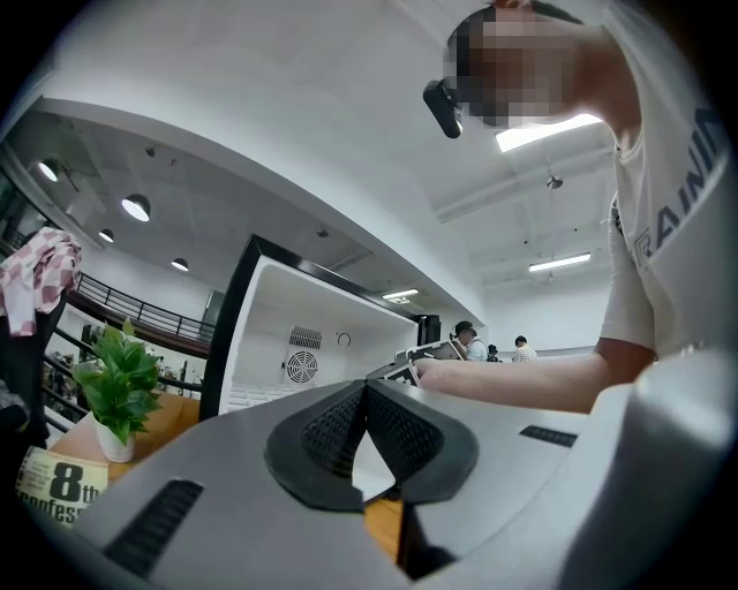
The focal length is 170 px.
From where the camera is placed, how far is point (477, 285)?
3703 mm

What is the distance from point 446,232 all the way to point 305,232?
2.459 m

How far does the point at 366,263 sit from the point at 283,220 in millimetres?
1830

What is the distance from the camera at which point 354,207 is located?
1466 millimetres

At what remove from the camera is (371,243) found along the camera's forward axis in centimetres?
166.5

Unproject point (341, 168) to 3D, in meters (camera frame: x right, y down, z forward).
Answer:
(-0.221, -1.211, 1.437)

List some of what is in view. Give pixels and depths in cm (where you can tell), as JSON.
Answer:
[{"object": "book", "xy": [53, 490]}, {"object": "fridge", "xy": [288, 334], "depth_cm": 40.5}, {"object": "potted plant", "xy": [121, 386]}]

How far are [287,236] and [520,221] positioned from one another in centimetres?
411.3

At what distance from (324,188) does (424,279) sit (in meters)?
1.633

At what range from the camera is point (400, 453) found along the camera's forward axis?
69mm

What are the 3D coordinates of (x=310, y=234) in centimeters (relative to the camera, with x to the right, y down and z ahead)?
(-95.4, -107.6, 289.0)

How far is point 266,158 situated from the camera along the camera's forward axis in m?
0.956

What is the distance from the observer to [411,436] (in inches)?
2.57

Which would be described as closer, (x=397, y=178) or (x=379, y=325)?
(x=379, y=325)

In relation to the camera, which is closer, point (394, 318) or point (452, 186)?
point (394, 318)

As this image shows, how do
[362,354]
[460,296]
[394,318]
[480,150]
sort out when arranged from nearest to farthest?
[394,318]
[362,354]
[480,150]
[460,296]

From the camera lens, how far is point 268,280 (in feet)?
0.768

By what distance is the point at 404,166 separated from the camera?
2.050 m
